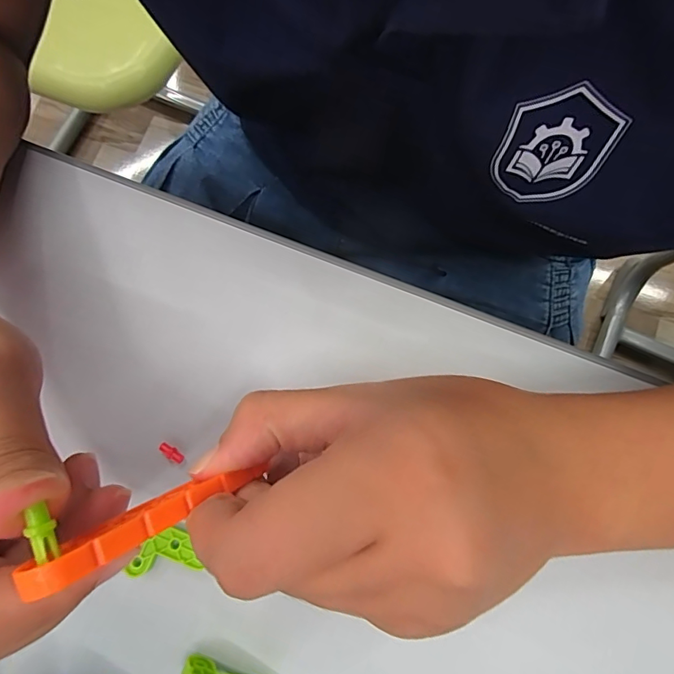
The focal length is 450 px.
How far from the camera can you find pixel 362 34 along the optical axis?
0.564ft

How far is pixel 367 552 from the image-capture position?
0.296ft

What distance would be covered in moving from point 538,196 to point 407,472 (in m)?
0.18

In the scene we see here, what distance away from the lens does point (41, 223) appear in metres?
0.25

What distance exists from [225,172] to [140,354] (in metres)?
0.25

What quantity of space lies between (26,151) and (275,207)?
0.631ft

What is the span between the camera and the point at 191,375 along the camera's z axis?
225 mm

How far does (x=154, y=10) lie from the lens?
0.21m

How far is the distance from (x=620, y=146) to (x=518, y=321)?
0.21 meters

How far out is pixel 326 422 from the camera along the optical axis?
132 millimetres

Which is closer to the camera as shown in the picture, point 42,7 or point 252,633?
point 252,633

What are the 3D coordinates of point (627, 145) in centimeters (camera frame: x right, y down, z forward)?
(11.8, -7.7, 18.3)

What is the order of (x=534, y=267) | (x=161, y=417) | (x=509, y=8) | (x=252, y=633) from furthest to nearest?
1. (x=534, y=267)
2. (x=161, y=417)
3. (x=252, y=633)
4. (x=509, y=8)

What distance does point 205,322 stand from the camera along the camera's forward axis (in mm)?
233

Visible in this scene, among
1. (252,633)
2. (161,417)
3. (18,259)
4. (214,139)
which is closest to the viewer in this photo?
(252,633)

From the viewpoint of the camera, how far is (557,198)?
21.4 centimetres

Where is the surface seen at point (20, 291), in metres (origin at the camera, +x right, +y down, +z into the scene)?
(-0.163, -0.023, 0.233)

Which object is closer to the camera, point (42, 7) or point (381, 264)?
point (42, 7)

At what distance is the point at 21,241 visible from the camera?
0.24 metres

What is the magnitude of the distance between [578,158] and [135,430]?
0.24 m

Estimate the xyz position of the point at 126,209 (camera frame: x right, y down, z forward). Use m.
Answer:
(-0.117, -0.071, 0.253)

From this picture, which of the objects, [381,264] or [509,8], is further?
[381,264]

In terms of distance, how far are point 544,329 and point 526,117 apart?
9.81 inches
